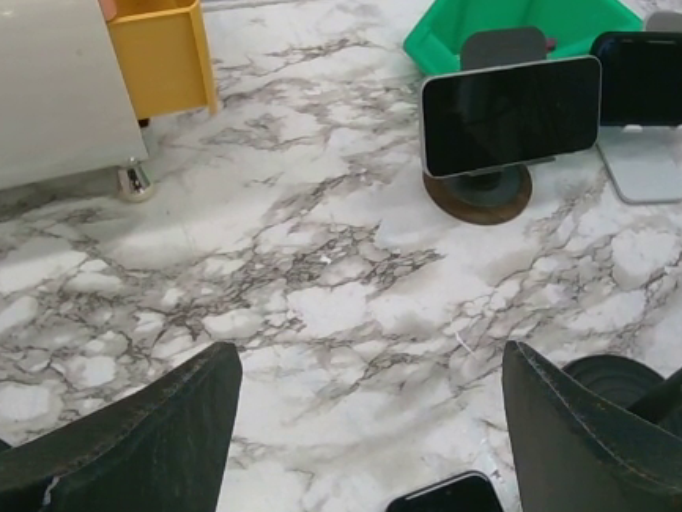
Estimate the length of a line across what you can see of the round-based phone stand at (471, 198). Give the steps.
True size ~ 8.4 cm
Endpoints: (435, 202), (531, 192)
Size in pixels = sqrt((531 - 435)**2 + (202 - 192)**2) = 97 px
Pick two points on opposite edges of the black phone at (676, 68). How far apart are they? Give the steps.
True size ~ 7.6 cm
Endpoints: (676, 33), (676, 125)
Size in pixels = 125 - 33 = 92 px
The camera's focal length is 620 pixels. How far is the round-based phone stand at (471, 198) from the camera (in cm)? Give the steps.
Distance = focal length * true size / size in pixels = 620 * 8.4 / 97 = 53.7 cm
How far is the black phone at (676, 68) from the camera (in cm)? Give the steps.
Distance = focal length * true size / size in pixels = 620 * 7.6 / 92 = 51.2 cm
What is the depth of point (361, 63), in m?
0.59
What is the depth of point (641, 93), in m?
0.51
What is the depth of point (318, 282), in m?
0.45
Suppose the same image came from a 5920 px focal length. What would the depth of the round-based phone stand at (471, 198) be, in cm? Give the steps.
Distance = focal length * true size / size in pixels = 5920 * 8.4 / 97 = 512.7 cm
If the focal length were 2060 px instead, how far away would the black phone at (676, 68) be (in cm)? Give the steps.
Distance = focal length * true size / size in pixels = 2060 * 7.6 / 92 = 170.2 cm
